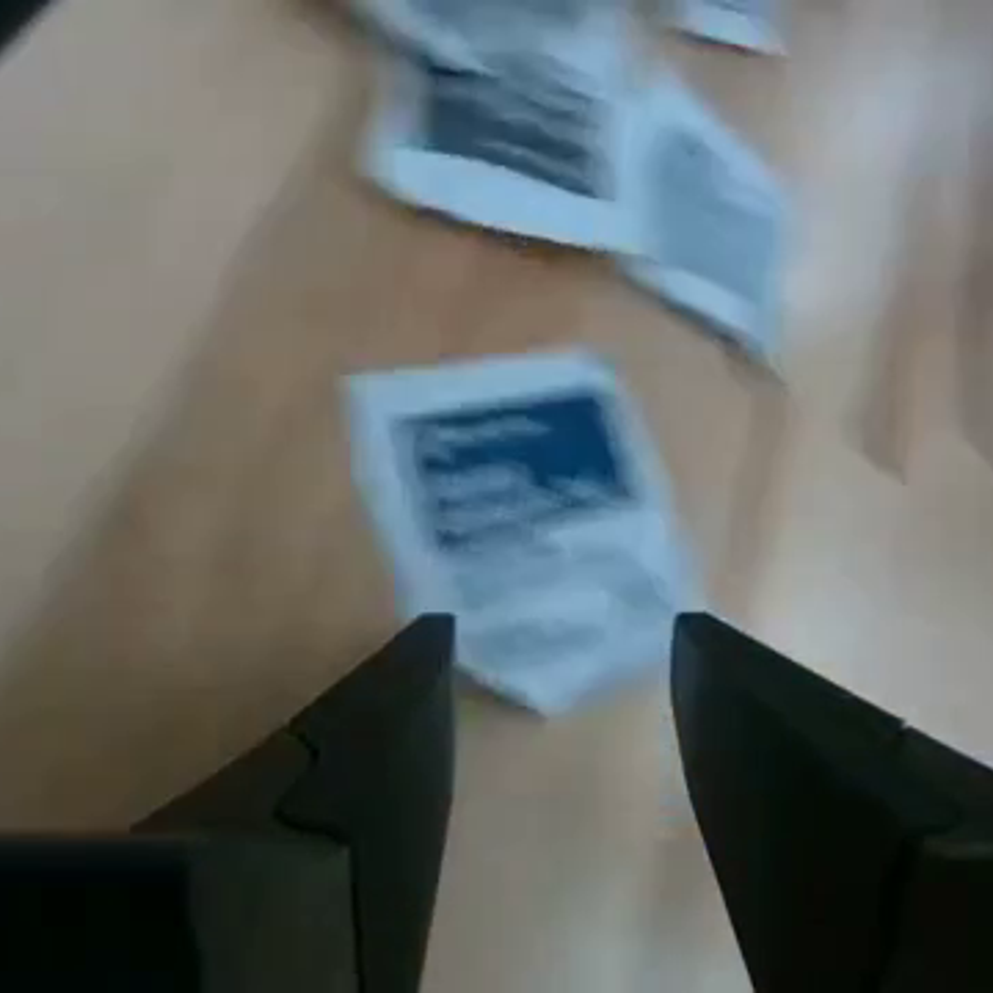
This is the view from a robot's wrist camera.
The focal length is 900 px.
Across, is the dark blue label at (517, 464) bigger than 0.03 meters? No
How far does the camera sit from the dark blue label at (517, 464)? 12.9 centimeters
